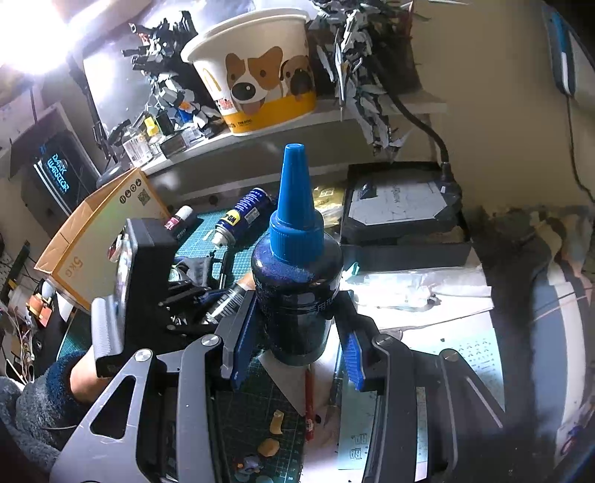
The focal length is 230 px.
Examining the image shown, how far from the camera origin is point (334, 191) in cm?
30.8

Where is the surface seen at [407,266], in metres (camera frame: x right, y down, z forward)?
(0.117, 0.028, 0.218)

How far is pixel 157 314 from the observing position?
0.12 m

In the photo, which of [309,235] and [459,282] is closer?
[309,235]

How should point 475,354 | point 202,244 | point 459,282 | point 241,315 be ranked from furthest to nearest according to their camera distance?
point 202,244 > point 459,282 > point 475,354 > point 241,315

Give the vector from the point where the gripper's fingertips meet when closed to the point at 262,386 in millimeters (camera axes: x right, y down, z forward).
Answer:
(-33, 105, 57)

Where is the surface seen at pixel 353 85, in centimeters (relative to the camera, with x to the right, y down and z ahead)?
(6.0, -16.0, 19.5)

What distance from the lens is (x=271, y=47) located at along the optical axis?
179 mm

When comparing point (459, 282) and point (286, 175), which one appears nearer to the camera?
point (286, 175)

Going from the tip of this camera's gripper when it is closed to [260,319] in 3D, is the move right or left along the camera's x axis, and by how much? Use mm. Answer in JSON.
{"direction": "left", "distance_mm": 18}

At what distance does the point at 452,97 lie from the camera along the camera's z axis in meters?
0.27

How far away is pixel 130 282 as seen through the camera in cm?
10.7

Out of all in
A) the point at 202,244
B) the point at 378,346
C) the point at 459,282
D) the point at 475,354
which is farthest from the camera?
the point at 202,244

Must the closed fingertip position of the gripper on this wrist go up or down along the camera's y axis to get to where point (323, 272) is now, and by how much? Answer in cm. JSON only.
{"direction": "up", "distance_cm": 2.4}

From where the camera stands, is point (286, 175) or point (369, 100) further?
point (369, 100)

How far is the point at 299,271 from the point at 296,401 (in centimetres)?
15.6

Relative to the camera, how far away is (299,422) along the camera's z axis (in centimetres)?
15.3

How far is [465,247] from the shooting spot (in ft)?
0.62

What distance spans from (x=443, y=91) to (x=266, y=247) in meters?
0.40

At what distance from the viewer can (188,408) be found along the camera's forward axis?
4.5cm

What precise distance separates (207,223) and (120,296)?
1.017ft

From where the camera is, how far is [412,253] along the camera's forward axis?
0.685ft

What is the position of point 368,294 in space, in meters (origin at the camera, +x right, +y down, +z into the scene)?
(0.075, 0.056, 0.223)

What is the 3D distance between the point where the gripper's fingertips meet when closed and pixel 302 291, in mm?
48

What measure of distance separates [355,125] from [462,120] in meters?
0.22

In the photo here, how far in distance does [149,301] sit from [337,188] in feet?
0.89

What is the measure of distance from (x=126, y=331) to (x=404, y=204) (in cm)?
27.0
